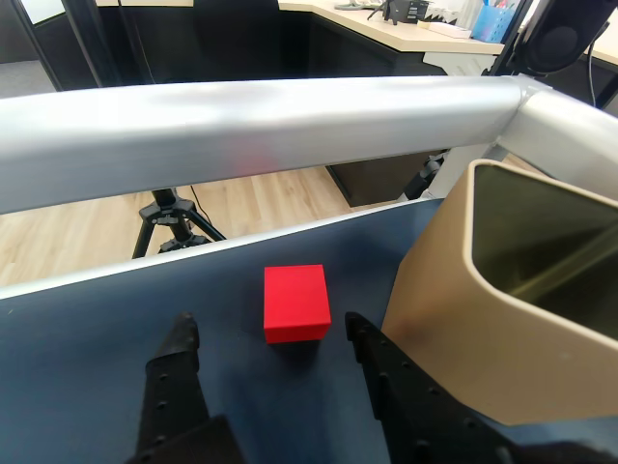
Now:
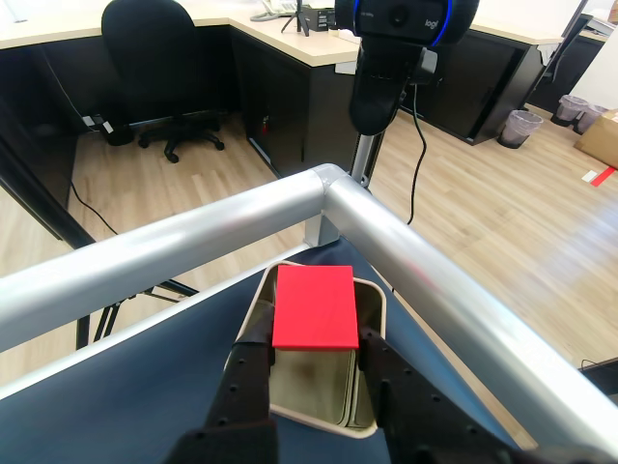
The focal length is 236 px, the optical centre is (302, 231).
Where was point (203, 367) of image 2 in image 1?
hidden
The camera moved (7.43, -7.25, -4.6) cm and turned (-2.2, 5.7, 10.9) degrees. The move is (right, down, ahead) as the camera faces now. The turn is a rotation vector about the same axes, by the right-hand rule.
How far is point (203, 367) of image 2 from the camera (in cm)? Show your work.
In image 1: hidden, so can't triangulate
Depth ≈ 18.0 cm
